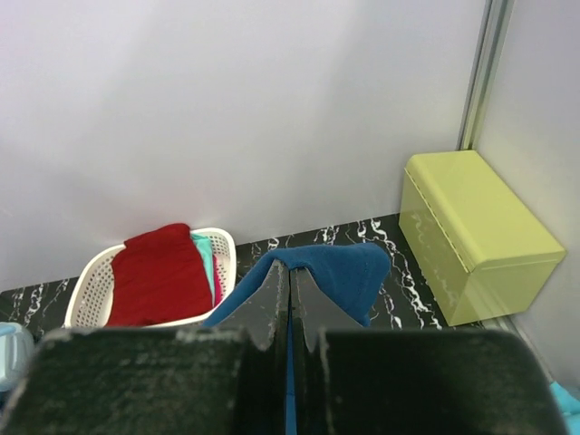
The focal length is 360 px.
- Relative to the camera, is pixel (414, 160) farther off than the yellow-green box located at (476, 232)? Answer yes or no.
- Yes.
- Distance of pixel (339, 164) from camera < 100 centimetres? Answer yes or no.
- Yes.
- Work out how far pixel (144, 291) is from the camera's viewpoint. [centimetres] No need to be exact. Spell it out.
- Seventy-eight centimetres.
